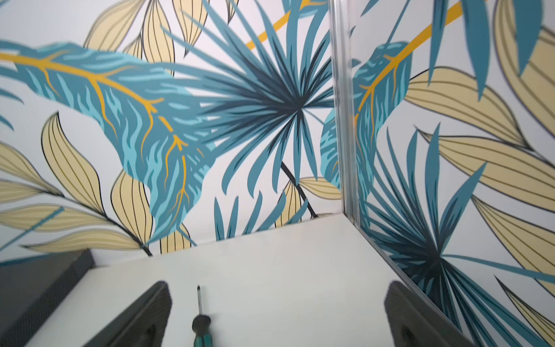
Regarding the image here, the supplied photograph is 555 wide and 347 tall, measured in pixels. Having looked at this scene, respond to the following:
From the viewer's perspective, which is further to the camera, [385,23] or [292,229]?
[292,229]

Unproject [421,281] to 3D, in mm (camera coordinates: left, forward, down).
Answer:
(-257, 407, 179)

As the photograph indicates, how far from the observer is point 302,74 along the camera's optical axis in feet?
1.72

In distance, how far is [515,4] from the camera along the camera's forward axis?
0.633 ft

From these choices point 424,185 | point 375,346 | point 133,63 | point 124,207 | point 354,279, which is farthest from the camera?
point 124,207

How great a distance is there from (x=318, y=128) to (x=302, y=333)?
0.41 m

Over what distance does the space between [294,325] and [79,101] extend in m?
0.58

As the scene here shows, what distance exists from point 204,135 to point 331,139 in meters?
0.32

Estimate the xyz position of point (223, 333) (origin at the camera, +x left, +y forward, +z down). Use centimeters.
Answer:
(8.0, 33.7, 22.0)

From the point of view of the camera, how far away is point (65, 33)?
428mm

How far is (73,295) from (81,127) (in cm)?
32.4

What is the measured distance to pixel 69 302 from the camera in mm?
442

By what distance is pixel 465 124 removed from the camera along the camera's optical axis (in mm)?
262

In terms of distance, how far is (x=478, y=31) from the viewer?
0.23 m

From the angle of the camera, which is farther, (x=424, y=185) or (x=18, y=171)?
(x=18, y=171)

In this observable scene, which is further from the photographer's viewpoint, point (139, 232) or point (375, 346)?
point (139, 232)

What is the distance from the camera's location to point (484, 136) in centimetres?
24.4

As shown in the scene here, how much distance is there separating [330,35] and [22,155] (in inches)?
28.19

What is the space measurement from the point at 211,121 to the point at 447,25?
1.449 feet

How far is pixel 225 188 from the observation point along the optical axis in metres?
0.56

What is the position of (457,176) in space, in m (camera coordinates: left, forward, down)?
(-0.231, 0.288, 0.003)

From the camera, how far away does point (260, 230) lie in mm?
608

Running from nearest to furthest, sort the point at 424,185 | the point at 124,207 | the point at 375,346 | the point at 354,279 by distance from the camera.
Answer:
the point at 375,346 < the point at 424,185 < the point at 354,279 < the point at 124,207
